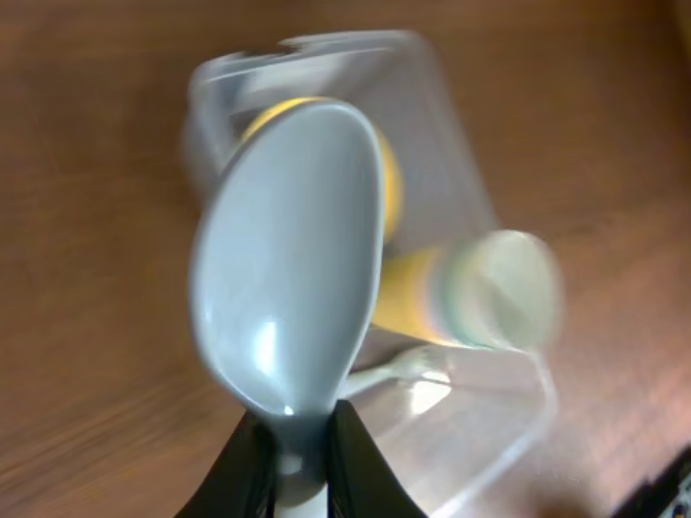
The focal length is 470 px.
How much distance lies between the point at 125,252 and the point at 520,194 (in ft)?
1.368

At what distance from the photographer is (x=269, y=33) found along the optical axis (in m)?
0.399

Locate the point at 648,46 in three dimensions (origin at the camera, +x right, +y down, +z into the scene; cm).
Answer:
(45.2, -31.8, 73.7)

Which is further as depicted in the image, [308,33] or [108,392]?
[308,33]

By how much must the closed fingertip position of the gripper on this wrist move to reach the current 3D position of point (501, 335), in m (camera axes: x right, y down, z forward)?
(0.105, 0.014, 0.202)

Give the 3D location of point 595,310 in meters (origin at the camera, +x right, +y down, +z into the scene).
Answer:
(0.294, 0.061, 0.578)

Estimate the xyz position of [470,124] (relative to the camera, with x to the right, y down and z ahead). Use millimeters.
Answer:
(131, -144, 511)

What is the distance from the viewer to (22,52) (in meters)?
0.297

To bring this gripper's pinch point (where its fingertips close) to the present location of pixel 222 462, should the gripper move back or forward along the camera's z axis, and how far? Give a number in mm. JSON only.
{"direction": "back", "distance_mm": 28}

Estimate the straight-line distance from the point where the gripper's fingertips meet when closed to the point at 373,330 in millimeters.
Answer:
320

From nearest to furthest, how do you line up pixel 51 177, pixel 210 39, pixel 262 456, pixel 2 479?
pixel 262 456 < pixel 2 479 < pixel 51 177 < pixel 210 39

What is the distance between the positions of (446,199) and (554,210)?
9.46 inches

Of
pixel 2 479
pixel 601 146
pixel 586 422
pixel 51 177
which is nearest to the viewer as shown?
pixel 2 479

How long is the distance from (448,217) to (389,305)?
0.288 ft

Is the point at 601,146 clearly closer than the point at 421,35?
No

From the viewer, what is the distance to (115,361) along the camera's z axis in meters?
0.301

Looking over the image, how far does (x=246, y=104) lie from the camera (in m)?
0.319

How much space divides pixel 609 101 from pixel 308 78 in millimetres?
510

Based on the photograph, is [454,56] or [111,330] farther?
[454,56]

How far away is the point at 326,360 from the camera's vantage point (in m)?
0.090

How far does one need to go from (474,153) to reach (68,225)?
0.395 meters

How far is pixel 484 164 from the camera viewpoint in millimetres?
515

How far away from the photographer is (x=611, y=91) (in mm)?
666

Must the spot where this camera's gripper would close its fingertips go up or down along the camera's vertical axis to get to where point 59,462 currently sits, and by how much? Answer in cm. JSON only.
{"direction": "down", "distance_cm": 9.4}

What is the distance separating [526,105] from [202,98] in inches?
16.97

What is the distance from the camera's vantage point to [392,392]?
1.356 feet

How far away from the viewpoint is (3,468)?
261mm
